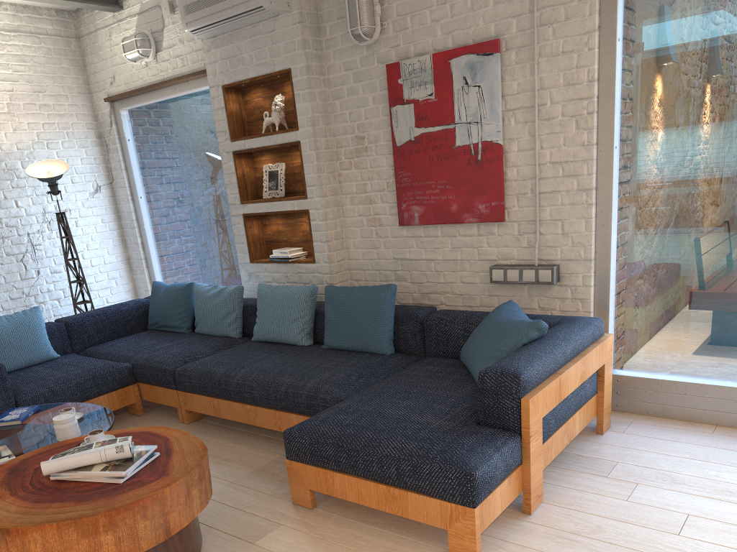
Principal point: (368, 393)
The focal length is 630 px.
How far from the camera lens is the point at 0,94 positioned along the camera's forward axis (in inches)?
200

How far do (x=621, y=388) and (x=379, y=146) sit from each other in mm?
2127

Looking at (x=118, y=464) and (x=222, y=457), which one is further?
(x=222, y=457)

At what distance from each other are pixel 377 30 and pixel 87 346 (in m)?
3.09

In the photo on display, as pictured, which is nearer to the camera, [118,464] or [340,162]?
[118,464]

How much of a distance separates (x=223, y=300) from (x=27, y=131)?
2468 millimetres

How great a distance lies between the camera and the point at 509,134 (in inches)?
138

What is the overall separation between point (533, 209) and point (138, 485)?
257 centimetres

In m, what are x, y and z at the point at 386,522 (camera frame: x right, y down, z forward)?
(0.08, 0.57, 2.77)

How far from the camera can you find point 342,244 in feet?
14.6

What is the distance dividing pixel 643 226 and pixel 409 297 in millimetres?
1522

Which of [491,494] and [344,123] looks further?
[344,123]

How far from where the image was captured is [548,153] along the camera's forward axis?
3.41 metres

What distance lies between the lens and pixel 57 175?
4.97 meters

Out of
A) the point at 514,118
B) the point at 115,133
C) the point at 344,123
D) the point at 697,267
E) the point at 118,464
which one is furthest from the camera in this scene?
the point at 115,133

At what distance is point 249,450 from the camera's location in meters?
3.68

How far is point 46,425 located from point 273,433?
1.26m

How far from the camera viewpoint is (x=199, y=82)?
4852mm

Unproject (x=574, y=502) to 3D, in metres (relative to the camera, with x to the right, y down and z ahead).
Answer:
(0.91, 0.49, 2.77)

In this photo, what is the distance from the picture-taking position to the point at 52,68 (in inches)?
212

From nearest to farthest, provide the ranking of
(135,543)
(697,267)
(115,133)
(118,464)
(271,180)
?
(135,543) → (118,464) → (697,267) → (271,180) → (115,133)

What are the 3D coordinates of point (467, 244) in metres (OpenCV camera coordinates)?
(0.61, -0.92, 3.87)

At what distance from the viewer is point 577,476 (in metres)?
2.99
